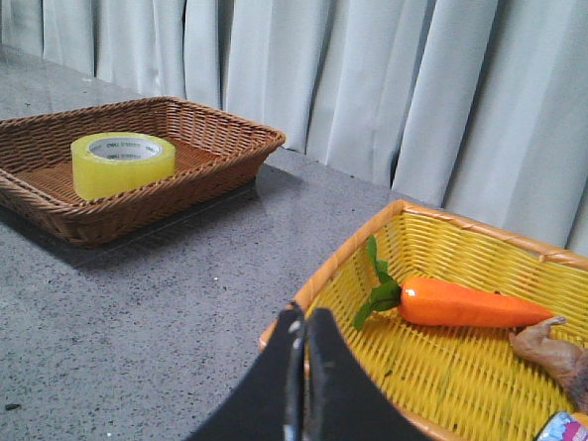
Range to the yellow basket at [331, 271], in inches? Leave out the unit.
Answer:
15.2
Where along the depth axis is pixel [198, 367], counting from the camera, in inches? Leave out the unit.
Answer:
14.5
What's the camera depth reading for pixel [69, 127], in inches? Leave out the unit.
Answer:
24.9
Pixel [232, 182] is how far from the camera, in inches? Leave out the unit.
Answer:
24.1
what is distance of pixel [152, 307] to the camera
I need it in inches. Leave out the unit.
Answer:
16.5
How far does pixel [161, 64] lie from the point of view of this shot, in inches? Leave out the unit.
Answer:
35.6
